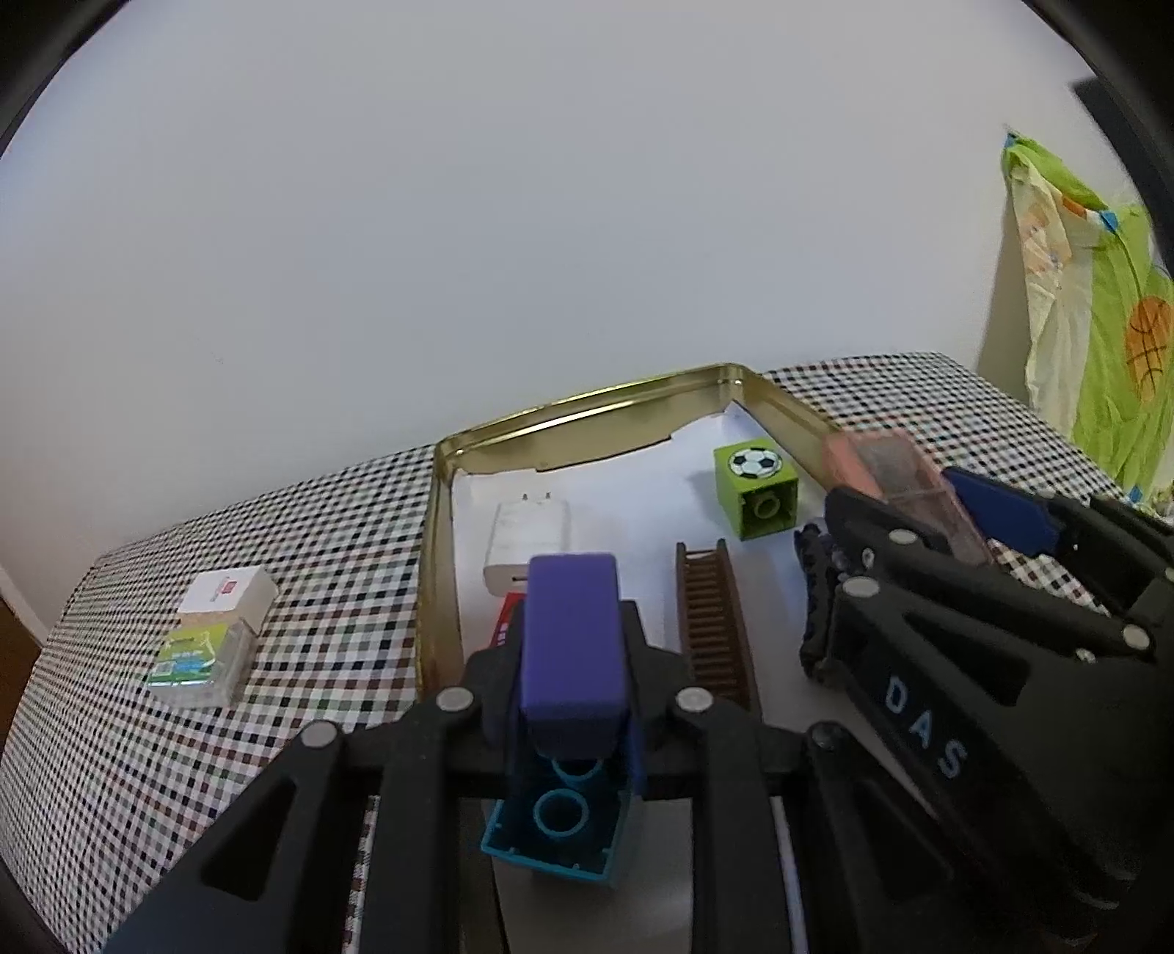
Identify the white charger and give its position relative to the camera as x, y, z in inches, using the axes x right, y down, z forward.
(-0.9, 0.6, 8.3)
